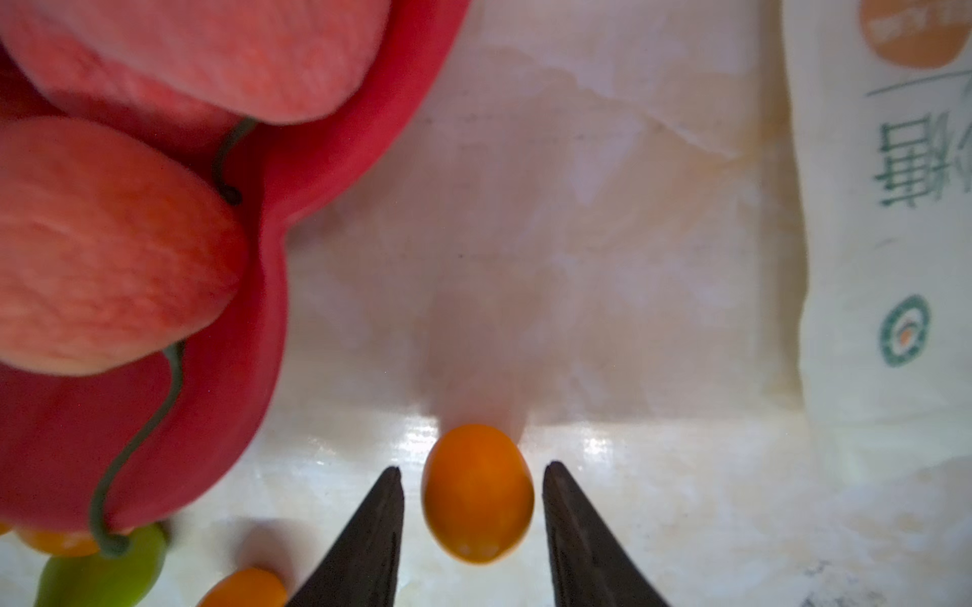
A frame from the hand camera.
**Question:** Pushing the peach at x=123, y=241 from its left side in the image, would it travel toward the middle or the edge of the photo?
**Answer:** The middle.

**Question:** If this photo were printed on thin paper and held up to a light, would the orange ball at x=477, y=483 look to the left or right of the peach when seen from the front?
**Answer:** Right.

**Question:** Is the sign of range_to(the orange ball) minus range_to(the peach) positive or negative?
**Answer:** Positive.

